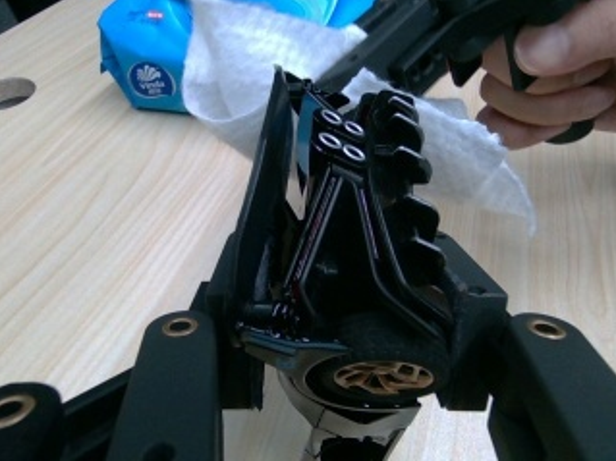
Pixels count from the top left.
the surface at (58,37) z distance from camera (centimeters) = 39.9
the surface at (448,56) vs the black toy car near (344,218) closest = black toy car near (344,218)
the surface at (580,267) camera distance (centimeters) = 23.8
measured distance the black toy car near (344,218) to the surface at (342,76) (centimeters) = 5.7
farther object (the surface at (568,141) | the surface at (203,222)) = surface at (203,222)
